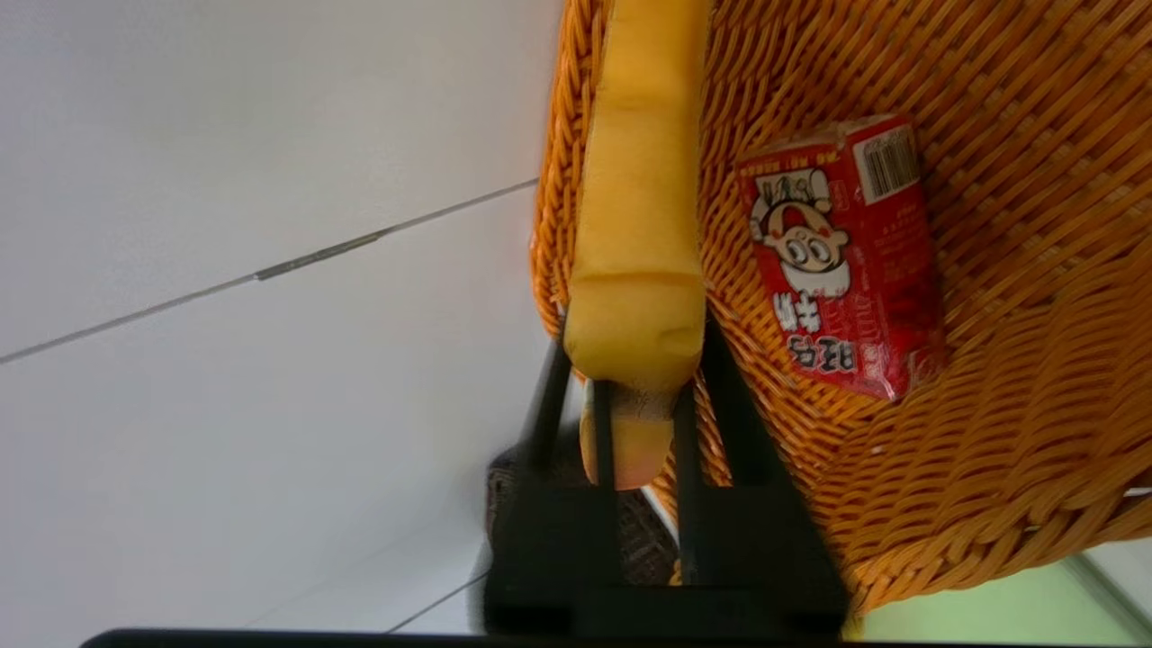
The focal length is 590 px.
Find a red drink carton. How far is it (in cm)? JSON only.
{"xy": [830, 185], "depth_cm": 17.3}
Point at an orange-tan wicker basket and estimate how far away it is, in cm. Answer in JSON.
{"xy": [966, 482], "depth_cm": 14.9}
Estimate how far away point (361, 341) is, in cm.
27.8
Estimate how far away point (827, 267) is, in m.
0.190
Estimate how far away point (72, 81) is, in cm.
13.8
